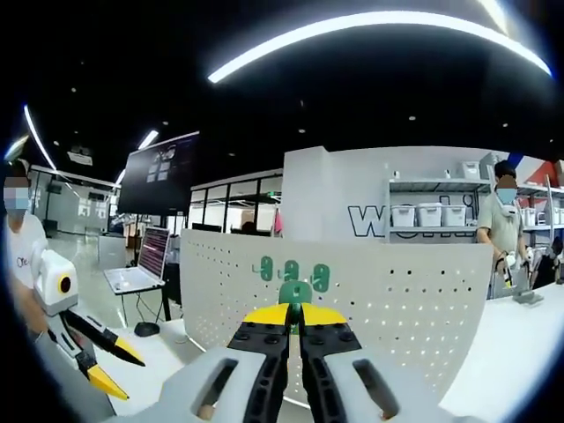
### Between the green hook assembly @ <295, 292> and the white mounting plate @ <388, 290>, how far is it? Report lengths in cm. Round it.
16 centimeters

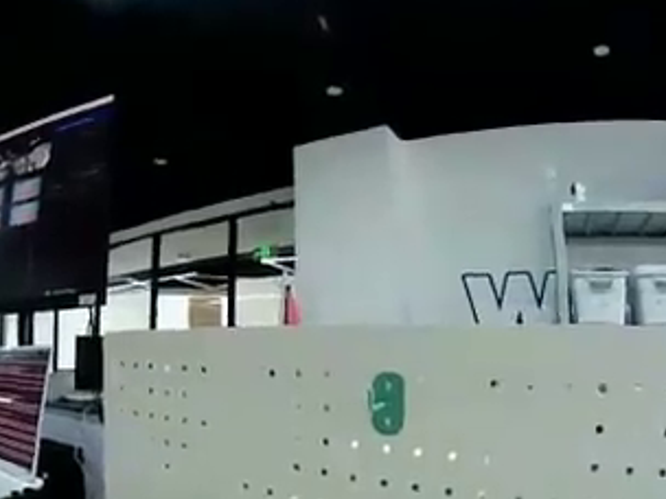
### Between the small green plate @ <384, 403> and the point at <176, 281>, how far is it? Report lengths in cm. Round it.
460 centimeters

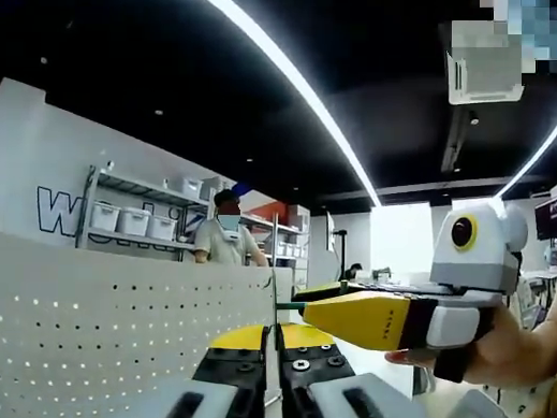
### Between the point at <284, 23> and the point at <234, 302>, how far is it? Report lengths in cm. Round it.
193 centimeters

